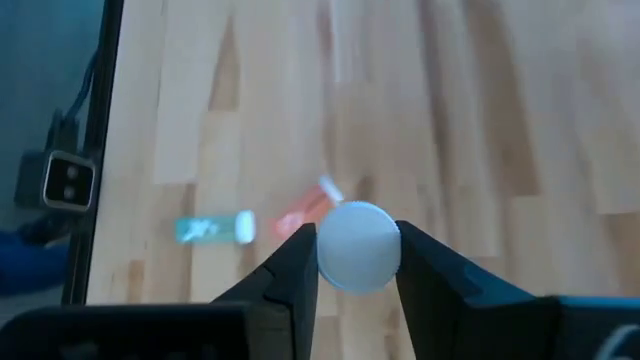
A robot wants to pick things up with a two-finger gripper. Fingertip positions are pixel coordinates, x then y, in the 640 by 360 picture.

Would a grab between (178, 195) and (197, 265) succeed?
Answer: Yes

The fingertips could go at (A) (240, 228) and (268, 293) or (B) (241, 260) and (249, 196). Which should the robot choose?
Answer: B

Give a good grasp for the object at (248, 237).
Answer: [[233, 195], [258, 258]]

